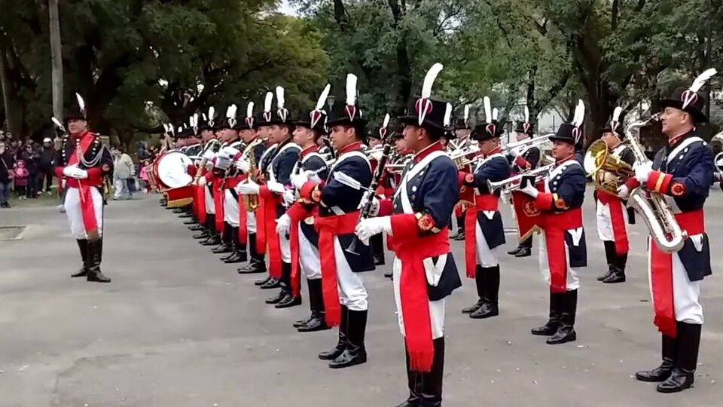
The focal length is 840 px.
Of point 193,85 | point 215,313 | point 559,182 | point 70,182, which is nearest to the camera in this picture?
point 559,182

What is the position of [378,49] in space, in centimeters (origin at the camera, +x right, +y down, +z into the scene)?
(60, -545, 2981)

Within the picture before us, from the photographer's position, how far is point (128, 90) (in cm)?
3098

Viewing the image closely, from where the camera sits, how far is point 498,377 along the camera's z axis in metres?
6.16

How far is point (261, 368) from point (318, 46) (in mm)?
29691

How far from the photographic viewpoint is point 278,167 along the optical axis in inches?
336

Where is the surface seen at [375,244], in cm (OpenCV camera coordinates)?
(20, 58, 1190)

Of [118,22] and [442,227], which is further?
[118,22]

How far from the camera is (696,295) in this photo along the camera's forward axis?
19.0 ft

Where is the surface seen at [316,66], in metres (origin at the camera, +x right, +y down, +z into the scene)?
(-1.88, -5.72, 35.25)

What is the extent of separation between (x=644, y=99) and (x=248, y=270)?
1016 inches

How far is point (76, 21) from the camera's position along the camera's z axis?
2839 centimetres

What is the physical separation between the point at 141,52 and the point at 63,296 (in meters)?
22.4

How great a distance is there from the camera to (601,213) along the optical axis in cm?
1053

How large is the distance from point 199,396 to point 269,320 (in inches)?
94.4

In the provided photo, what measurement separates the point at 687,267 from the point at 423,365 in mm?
1994

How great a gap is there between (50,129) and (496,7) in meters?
18.1

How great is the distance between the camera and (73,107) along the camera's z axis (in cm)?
1095

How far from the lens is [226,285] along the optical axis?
10.2 m

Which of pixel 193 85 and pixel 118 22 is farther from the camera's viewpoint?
pixel 193 85

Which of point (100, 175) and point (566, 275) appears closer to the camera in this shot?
point (566, 275)

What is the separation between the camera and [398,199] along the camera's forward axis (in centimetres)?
520

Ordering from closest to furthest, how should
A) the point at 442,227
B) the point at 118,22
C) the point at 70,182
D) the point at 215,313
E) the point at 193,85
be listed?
1. the point at 442,227
2. the point at 215,313
3. the point at 70,182
4. the point at 118,22
5. the point at 193,85
